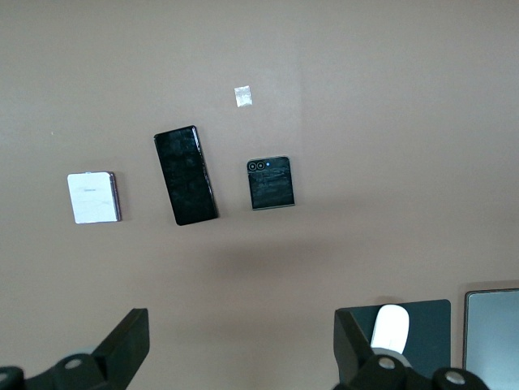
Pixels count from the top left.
What width must the gripper clear to close on the phone near (179, 148), in centimeters?
7.2
What distance is the phone near (179, 148) from the camera at, in centimeters?
51.4
What length does the phone near (179, 148) have, in centimeters?
15.7
